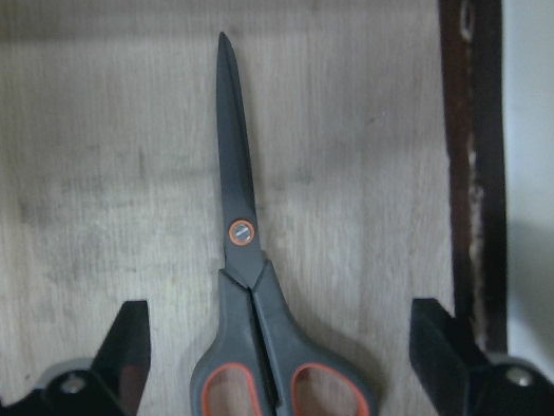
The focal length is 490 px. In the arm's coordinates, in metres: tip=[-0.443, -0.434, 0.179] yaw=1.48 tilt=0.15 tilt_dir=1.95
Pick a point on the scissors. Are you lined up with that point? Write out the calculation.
Scissors: pixel (260, 343)
Where the gripper would land: (256, 310)
Gap right in the picture ~ 0.001 m
Gap up in the picture ~ -0.015 m
Picture right, in the arm's axes = (cos(yaw), sin(yaw)) = (cos(1.48), sin(1.48)) = (0.091, 0.996)
Picture up, in the arm's axes = (-sin(yaw), cos(yaw)) = (-0.996, 0.091)
Move = gap right * picture right + gap up * picture up = 0.001 * (0.091, 0.996) + (-0.015) * (-0.996, 0.091) = (0.015, 0.000) m
Target = tip + move = (-0.443, -0.434) + (0.015, 0.000) = (-0.428, -0.434) m
Length of the move = sqrt(0.015**2 + 0.000**2) = 0.015 m
Lined up (within 0.02 m)? 0.015 < 0.02, so yes
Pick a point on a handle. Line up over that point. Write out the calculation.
Handle: pixel (294, 354)
Where the gripper would land: (256, 310)
Gap right in the picture ~ 0.016 m
Gap up in the picture ~ -0.020 m
Picture right, in the arm's axes = (cos(yaw), sin(yaw)) = (cos(1.48), sin(1.48)) = (0.091, 0.996)
Picture up, in the arm's axes = (-sin(yaw), cos(yaw)) = (-0.996, 0.091)
Move = gap right * picture right + gap up * picture up = 0.016 * (0.091, 0.996) + (-0.020) * (-0.996, 0.091) = (0.021, 0.014) m
Target = tip + move = (-0.443, -0.434) + (0.021, 0.014) = (-0.422, -0.420) m
Length of the move = sqrt(0.021**2 + 0.014**2) = 0.025 m
Lined up before moving (within 0.02 m)? 0.025 >= 0.02, so no
